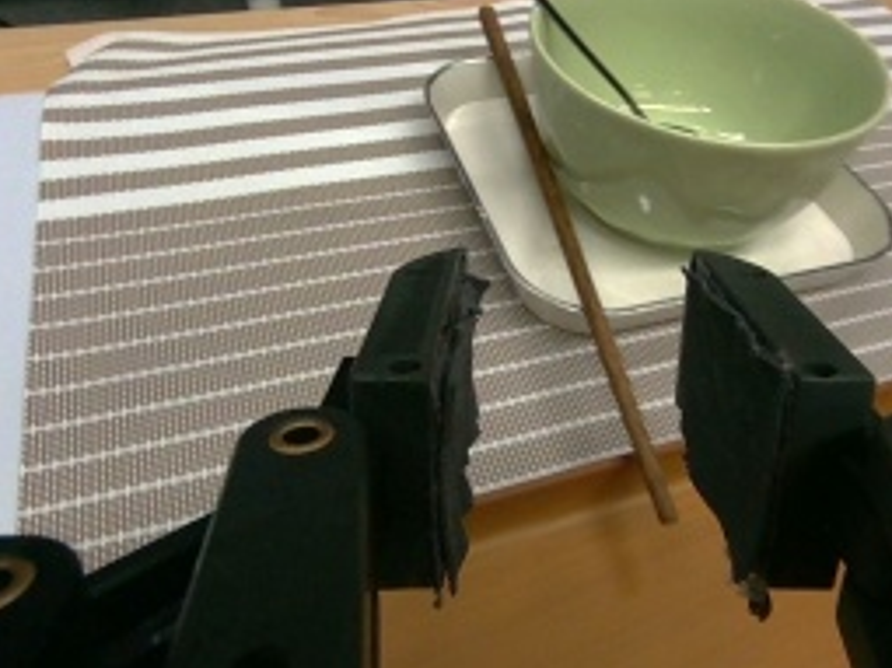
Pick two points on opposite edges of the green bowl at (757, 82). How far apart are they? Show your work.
True size ≈ 11.1 cm
Opposite edges: (536, 104), (886, 104)
Size in pixels = 886 - 536 = 350 px
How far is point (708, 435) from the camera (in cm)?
9.4
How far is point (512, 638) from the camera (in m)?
0.176
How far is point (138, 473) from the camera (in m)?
0.199
